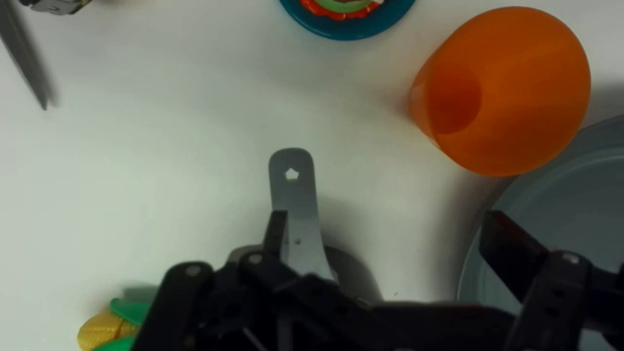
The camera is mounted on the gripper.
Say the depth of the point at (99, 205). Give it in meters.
0.262

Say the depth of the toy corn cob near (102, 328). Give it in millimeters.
246

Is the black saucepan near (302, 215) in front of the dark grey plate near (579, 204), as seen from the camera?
yes

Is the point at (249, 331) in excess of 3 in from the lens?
yes

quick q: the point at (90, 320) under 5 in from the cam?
no

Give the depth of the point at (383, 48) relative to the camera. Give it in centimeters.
24.3

